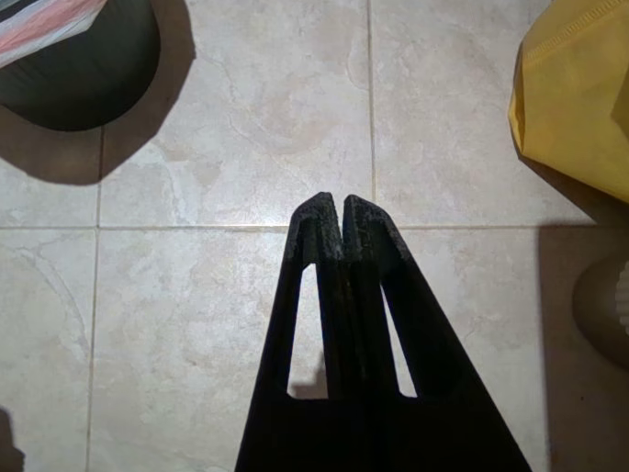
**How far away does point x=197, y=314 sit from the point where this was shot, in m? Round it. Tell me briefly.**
Point x=197, y=314 lies at roughly 0.63 m from the camera.

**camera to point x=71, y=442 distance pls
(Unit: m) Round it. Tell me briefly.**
The distance between the lens and point x=71, y=442 is 0.61 m.

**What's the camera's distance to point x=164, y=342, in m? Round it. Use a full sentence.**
The distance between the camera and point x=164, y=342 comes out to 0.63 m.

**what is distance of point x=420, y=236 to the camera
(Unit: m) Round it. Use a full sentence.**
The estimated depth of point x=420, y=236 from the camera is 0.65 m.

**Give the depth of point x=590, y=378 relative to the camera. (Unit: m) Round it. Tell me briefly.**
Measured from the camera, point x=590, y=378 is 0.63 m away.

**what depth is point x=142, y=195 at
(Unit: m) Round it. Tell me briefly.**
The camera sees point x=142, y=195 at a depth of 0.65 m.

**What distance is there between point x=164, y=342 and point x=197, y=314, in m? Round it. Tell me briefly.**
Going straight from point x=164, y=342 to point x=197, y=314 covers 0.05 m.

